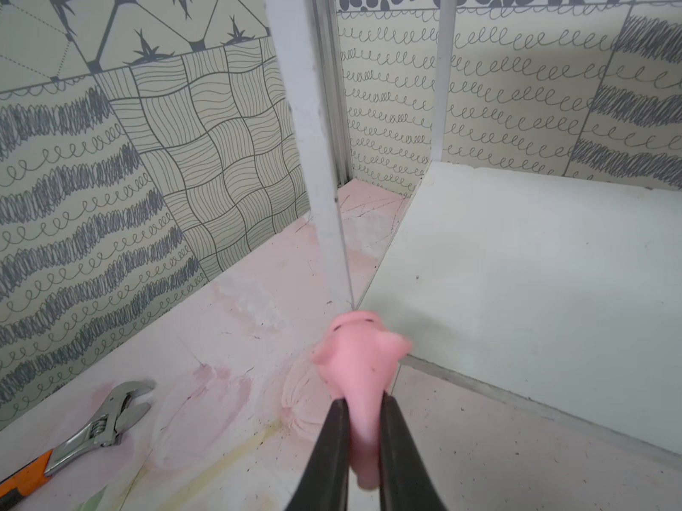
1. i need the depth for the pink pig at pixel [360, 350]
approx. 9.5 cm
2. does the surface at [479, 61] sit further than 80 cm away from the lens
no
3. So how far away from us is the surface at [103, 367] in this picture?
approx. 36.0 cm
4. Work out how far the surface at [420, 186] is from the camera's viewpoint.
approx. 24.8 cm
